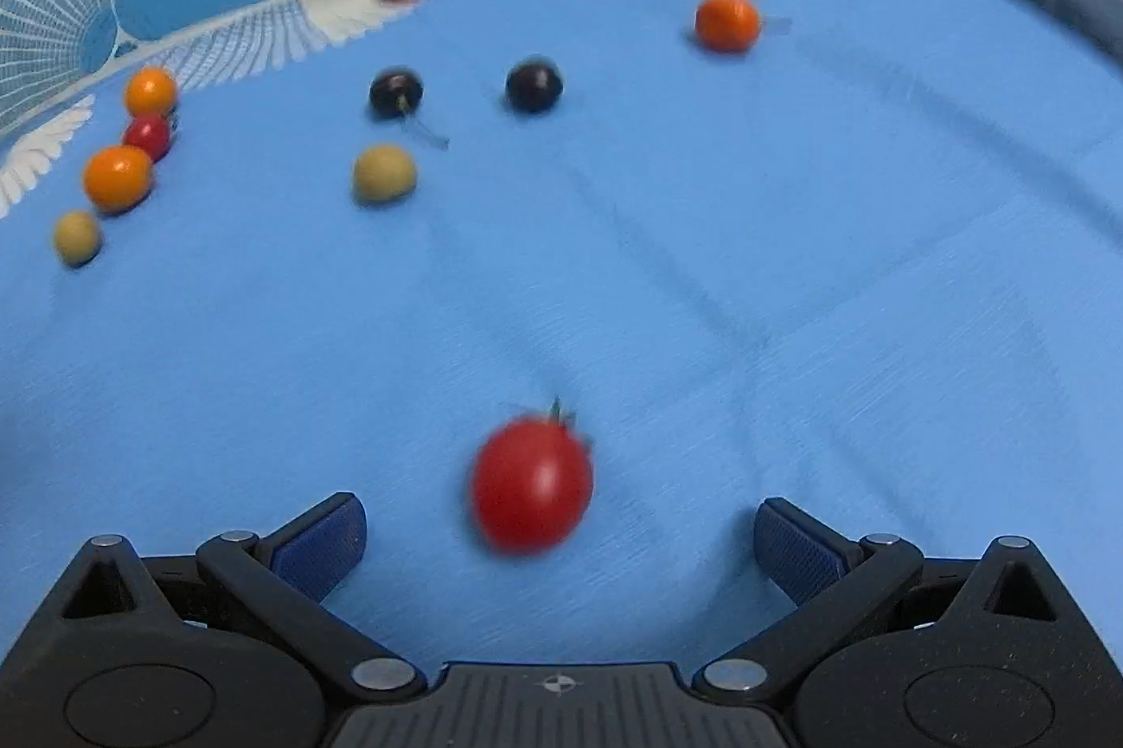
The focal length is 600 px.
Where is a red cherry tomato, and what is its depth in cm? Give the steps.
Position in the image: (533, 483)
Edges: (520, 417), (542, 551)
Apparent span = √((542 − 520)² + (551 − 417)²) = 136 px
Real span ≈ 3.3 cm
Distance from the camera = focal length × real span ÷ apparent span = 600 × 3.3 ÷ 136 = 14.6 cm
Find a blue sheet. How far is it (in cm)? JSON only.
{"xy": [807, 274], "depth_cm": 20.0}
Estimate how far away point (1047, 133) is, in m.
0.269
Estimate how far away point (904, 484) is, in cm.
15.1
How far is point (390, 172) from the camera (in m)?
0.227
